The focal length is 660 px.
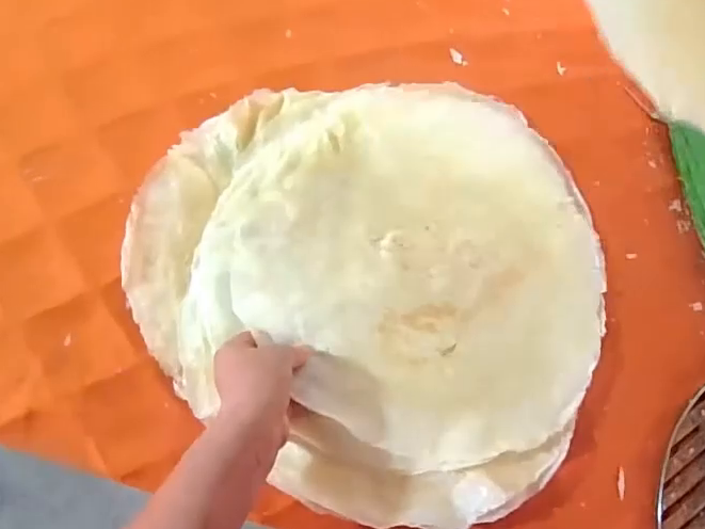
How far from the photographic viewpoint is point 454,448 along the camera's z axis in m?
0.55

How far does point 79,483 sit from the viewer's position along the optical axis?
3.940 feet

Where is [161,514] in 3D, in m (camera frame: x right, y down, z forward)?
(-0.126, 0.158, 0.389)

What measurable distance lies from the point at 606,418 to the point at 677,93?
13.66 inches

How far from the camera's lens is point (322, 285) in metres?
0.60

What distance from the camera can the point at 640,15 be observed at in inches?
19.20

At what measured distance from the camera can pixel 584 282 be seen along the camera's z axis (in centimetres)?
66.9

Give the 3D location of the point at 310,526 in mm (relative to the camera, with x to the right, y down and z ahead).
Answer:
(-40, 236, 560)

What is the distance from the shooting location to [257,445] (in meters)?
0.44

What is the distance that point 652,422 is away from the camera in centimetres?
66.1

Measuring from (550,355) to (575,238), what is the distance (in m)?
0.14

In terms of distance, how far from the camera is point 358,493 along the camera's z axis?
1.726 feet

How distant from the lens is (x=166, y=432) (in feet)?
1.79

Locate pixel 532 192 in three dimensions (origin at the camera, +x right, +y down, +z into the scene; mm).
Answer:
(189, -81, 684)
